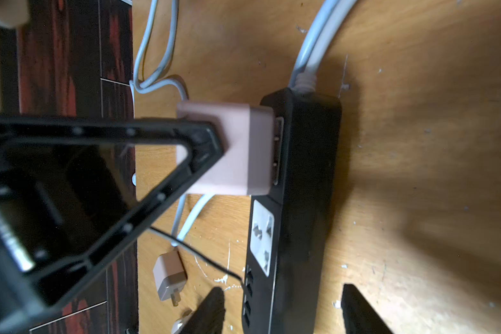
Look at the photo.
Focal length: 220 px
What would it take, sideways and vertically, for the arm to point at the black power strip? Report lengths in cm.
0.1 cm to the right, 1.7 cm up.
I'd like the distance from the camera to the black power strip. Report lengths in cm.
Approx. 11.1 cm.
